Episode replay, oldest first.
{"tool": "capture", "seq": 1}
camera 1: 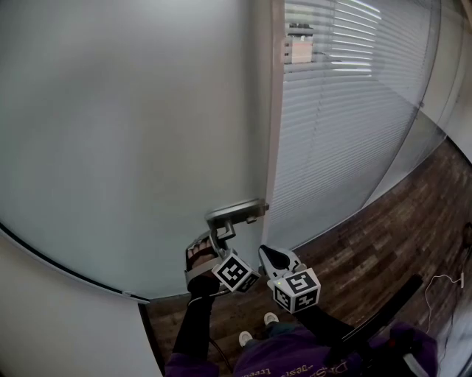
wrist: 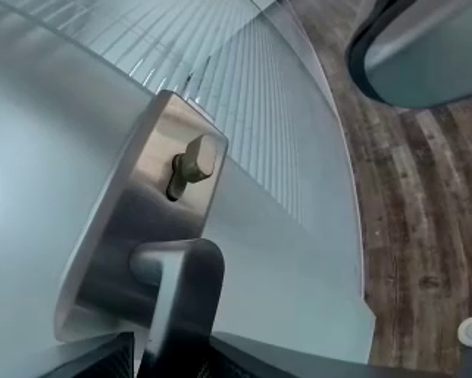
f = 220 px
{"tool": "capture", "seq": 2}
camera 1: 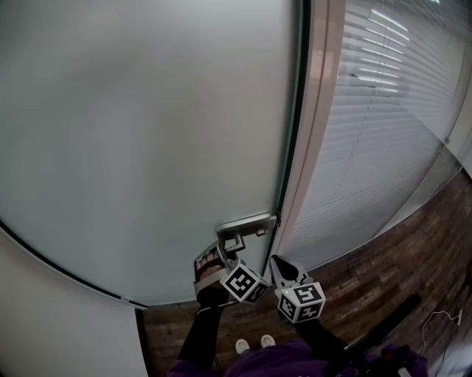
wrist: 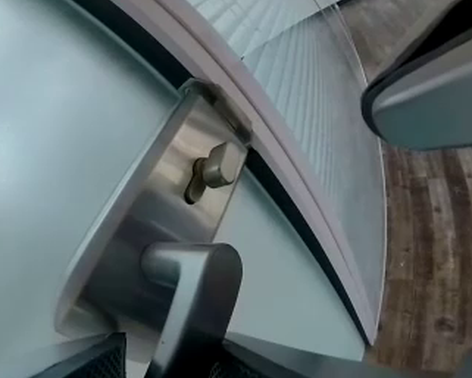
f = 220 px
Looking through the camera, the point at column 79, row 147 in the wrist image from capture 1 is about 17.6cm away.
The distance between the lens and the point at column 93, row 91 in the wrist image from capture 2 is 11.8cm.
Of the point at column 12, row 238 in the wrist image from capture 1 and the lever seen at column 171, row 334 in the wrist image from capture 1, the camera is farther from the point at column 12, row 238 in the wrist image from capture 1.
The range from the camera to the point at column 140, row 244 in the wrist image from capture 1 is 10.7cm.
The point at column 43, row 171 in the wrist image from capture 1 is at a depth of 14.3cm.
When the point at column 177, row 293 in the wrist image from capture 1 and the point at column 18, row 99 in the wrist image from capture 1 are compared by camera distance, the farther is the point at column 18, row 99 in the wrist image from capture 1.
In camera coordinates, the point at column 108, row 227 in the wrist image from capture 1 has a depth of 10.1cm.
